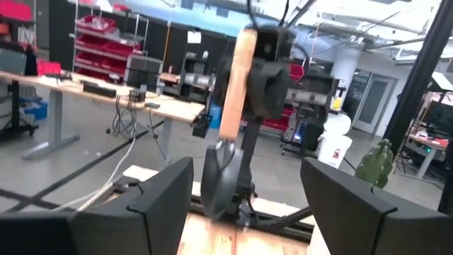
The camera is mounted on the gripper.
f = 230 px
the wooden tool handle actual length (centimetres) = 9.7
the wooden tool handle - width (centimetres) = 1.5
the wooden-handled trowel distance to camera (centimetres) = 20.1
